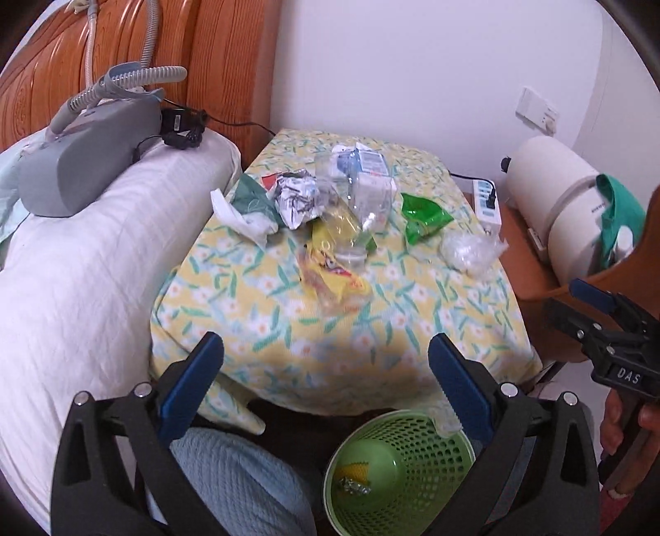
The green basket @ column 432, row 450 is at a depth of three hundred seventy-seven millimetres.
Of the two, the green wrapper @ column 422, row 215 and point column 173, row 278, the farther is the green wrapper @ column 422, row 215.
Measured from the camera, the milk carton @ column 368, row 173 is two hundred sixty-seven millimetres away.
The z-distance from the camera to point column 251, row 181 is two hundred sixty-eight millimetres.
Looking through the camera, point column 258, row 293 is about two hundred fifteen millimetres away.
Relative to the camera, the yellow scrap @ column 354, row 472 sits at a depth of four hundred fifty-six millimetres.
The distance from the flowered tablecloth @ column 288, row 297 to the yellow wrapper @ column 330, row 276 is forty-three millimetres.
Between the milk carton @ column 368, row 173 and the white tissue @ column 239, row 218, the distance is one hundred forty-nine millimetres.
